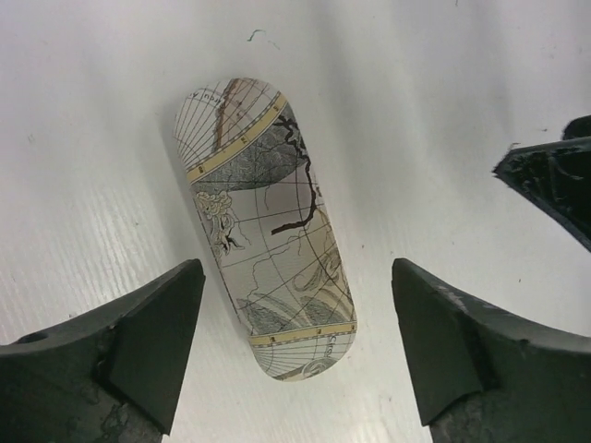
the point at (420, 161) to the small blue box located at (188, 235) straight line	no small blue box visible
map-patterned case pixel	(266, 226)
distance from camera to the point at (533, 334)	7 cm
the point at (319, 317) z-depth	18 cm
